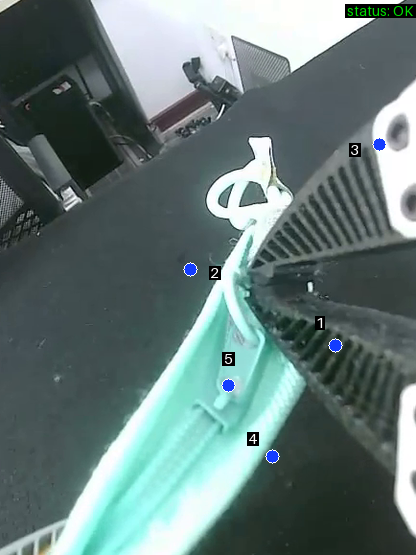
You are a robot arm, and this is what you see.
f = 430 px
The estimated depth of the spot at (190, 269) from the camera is 0.351 metres.
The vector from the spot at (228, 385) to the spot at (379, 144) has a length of 0.079 metres.
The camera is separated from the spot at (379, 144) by 0.081 metres.
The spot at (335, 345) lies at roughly 0.100 metres from the camera.
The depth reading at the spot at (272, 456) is 0.246 metres.
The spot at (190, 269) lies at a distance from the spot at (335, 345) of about 0.255 metres.
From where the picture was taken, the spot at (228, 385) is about 0.130 metres away.
